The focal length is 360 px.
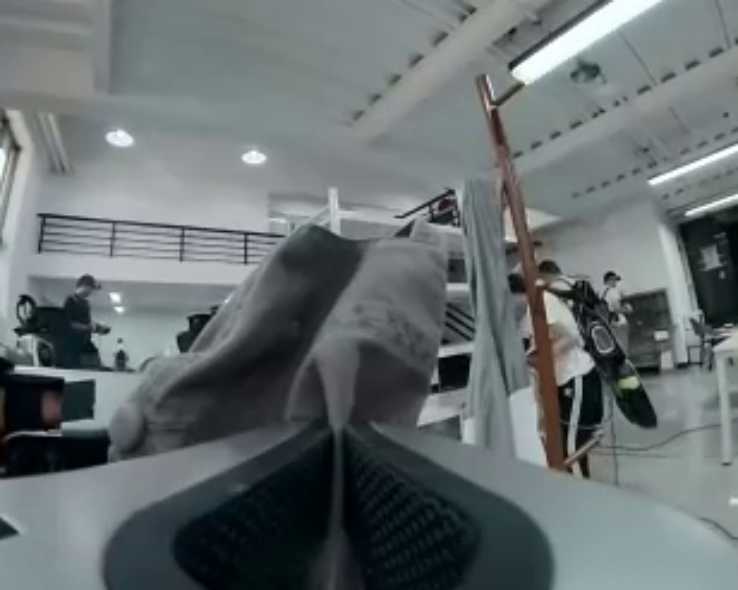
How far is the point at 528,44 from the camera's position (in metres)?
2.066

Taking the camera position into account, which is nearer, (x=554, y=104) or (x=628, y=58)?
(x=628, y=58)

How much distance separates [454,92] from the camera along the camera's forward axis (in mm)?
2589

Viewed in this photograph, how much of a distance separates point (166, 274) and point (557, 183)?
22.654 ft

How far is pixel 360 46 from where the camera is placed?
6.653ft

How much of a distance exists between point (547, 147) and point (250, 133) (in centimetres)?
301.0

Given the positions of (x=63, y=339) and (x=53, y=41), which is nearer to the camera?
(x=53, y=41)

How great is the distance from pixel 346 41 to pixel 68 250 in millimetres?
7129

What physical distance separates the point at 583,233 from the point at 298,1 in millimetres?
5689

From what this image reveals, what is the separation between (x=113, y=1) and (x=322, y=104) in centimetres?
168.7

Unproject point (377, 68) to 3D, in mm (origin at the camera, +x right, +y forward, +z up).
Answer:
(74, 2253, 1589)

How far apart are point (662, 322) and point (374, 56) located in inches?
227.85

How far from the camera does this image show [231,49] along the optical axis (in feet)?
6.241

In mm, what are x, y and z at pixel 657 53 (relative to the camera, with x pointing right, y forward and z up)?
(2354, 2084, 1826)

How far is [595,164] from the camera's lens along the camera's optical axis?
3.972 meters

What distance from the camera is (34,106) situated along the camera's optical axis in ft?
5.324

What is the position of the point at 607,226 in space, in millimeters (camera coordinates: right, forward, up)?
(3863, 5237, 1010)

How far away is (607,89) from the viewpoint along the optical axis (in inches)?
101.73

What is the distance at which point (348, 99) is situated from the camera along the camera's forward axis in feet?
8.503

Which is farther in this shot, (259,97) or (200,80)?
(259,97)

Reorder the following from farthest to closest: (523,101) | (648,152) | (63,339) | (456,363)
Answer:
(456,363), (648,152), (523,101), (63,339)

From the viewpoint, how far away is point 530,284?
2.433 feet

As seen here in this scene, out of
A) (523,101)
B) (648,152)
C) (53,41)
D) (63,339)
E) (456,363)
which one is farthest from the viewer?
(456,363)
